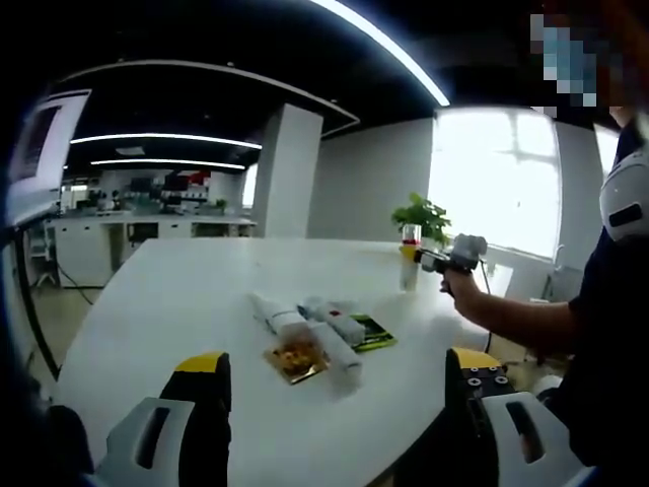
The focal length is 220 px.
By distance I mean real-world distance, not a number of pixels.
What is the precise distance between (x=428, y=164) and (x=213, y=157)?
4.804 m

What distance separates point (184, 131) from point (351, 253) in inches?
187.67

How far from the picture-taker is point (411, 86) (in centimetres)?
200.4

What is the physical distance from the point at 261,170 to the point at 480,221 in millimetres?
3266

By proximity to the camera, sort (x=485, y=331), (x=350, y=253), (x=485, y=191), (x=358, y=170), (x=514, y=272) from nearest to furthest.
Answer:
(x=485, y=331) < (x=350, y=253) < (x=514, y=272) < (x=485, y=191) < (x=358, y=170)

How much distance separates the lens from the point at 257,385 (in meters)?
0.180

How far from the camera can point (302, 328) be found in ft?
0.852

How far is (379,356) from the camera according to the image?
0.860 feet

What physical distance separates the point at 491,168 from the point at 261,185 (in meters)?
3.287

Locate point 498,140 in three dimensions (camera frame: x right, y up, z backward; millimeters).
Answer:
(1925, 1338, -1692)

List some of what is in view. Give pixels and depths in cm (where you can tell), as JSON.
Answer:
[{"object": "bright window", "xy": [492, 178]}, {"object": "potted green plant", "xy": [421, 218], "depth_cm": 113.2}, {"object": "broad white pillar", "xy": [287, 169], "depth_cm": 306.1}, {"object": "wide white table", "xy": [182, 335], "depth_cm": 21.9}]

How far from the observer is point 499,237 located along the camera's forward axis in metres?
1.852

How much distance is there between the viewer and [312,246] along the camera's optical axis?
1.087 metres

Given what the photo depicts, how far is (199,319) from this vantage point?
0.887 ft

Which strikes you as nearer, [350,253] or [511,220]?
[350,253]

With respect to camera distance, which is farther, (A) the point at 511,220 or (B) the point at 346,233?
(B) the point at 346,233

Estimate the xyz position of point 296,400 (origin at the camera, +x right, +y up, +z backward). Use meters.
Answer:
(-0.037, -0.141, -0.172)

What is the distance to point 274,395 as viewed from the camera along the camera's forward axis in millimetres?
173
